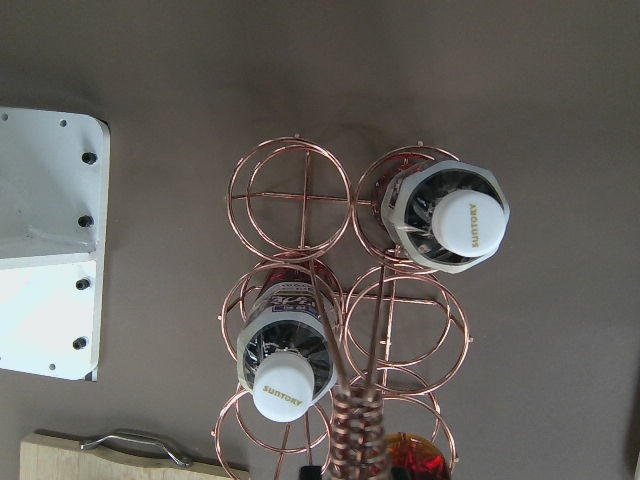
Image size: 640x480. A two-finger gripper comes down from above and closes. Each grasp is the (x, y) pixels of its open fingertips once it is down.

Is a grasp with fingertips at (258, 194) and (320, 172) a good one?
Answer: No

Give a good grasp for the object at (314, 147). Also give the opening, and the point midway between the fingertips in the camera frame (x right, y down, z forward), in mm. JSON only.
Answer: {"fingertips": [[306, 162], [319, 132]], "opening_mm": 29, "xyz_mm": [-7, -86, 420]}

